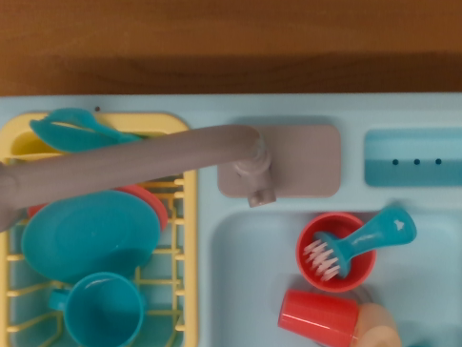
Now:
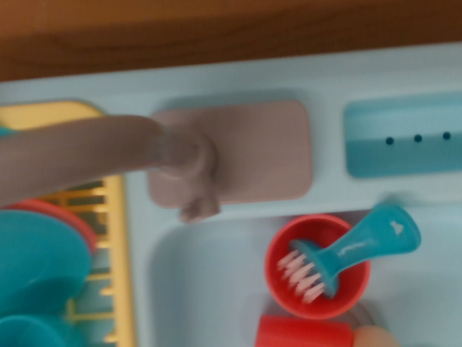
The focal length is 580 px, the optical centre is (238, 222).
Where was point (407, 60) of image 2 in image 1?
[414, 103]
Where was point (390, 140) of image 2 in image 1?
[395, 161]
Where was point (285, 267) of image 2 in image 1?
[310, 251]
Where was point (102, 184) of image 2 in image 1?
[182, 176]
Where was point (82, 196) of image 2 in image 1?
[158, 186]
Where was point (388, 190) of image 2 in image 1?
[394, 196]
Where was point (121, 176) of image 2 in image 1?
[197, 171]
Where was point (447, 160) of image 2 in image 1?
[438, 180]
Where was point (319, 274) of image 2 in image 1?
[336, 258]
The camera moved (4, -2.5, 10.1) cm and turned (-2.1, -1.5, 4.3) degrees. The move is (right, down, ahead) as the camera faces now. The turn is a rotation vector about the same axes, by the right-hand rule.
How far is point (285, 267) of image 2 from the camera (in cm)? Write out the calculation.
Match in image 1: (310, 251)
Lens distortion: small
Without the rotation = (310, 251) rotated by (2.1, 1.5, -4.3) degrees = (327, 224)
Shift in y = 224 − 267 = -43 px
Pixels from centre = 224 − 222 = 2 px
Depth = (focal length × move down − pixels from centre × move ahead) ÷ shift = (580 × (-2.5) − 2 × 10.1) ÷ (-43) = (-1450 − 20.2) ÷ (-43) = -1470.2 ÷ (-43) = 34.2 cm
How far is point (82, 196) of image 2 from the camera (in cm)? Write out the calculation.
Match in image 1: (158, 186)
Lens distortion: small
Without the rotation = (158, 186) rotated by (2.1, 1.5, -4.3) degrees = (170, 170)
Shift in x = 170 − 82 = 88 px
Pixels from centre = 170 − 238 = -68 px
Depth = (focal length × move right − pixels from centre × move ahead) ÷ shift = (580 × 4 − (-68) × 10.1) ÷ 88 = (2320 − (-686.8)) ÷ 88 = 3006.8 ÷ 88 = 34.2 cm
